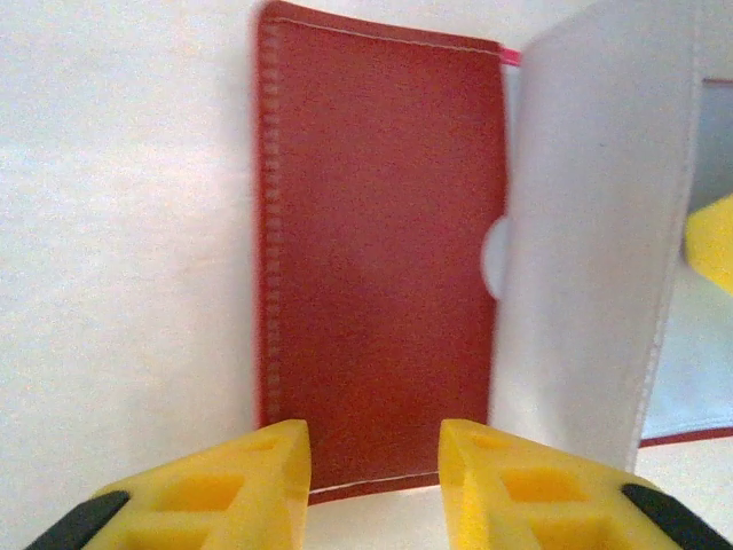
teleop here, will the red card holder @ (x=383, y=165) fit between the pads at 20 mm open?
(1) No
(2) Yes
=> (1) No
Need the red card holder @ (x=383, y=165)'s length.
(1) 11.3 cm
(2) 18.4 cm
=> (1) 11.3 cm
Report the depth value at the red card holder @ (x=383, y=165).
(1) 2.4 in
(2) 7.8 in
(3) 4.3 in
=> (3) 4.3 in
